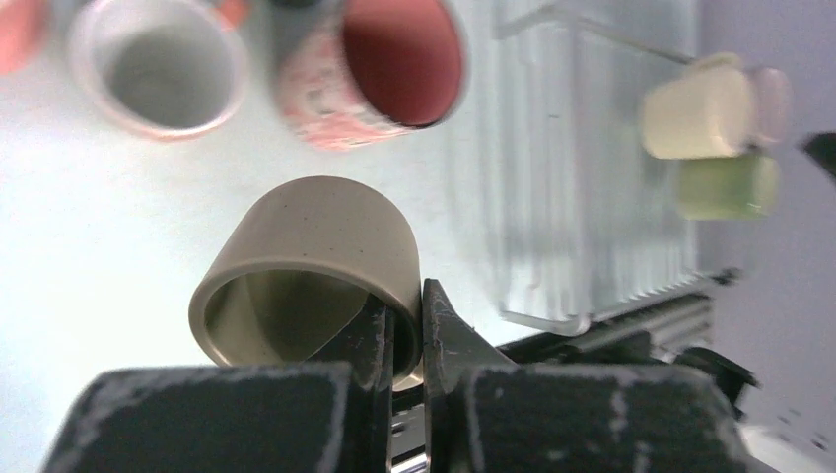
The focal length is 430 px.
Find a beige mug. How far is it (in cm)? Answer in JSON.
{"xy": [698, 110], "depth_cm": 45.1}
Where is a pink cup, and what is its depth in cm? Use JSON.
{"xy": [373, 73], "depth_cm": 33.5}
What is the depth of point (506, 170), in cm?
44.9
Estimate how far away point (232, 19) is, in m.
0.23
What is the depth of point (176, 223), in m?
0.28
